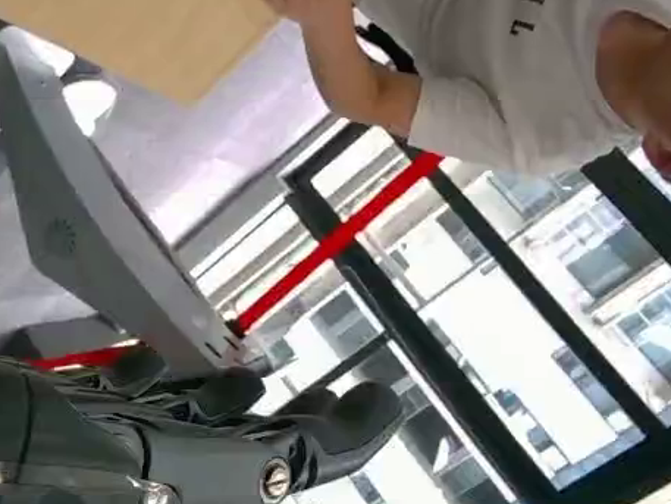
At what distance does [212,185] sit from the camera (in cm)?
316.5

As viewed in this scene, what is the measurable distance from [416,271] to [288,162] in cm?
102.0

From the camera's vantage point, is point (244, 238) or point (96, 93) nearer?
point (96, 93)

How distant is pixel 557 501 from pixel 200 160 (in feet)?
7.856

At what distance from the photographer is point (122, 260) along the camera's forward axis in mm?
1318

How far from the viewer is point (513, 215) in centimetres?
365.5

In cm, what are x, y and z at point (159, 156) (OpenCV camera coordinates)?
(-72.1, -39.0, 251.2)

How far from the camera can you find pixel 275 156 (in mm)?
3432

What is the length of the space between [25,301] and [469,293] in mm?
2384

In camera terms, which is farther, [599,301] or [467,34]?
[599,301]

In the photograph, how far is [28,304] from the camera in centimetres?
281.0

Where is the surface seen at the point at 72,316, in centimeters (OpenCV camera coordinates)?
(-145.9, 36.1, 335.3)

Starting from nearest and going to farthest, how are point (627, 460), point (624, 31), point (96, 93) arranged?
point (624, 31) → point (96, 93) → point (627, 460)

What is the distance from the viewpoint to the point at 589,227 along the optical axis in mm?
3584

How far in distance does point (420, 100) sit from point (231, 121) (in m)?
1.909

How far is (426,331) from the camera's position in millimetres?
3515

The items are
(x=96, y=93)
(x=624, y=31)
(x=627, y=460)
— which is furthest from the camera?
(x=627, y=460)

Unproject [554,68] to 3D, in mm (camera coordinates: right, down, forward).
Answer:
(295, -254, 929)

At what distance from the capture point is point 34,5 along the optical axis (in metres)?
0.456

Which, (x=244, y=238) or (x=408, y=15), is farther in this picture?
(x=244, y=238)

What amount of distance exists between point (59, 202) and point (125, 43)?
890 millimetres

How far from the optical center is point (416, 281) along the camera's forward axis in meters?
3.901

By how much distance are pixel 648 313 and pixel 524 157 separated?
2.787 metres
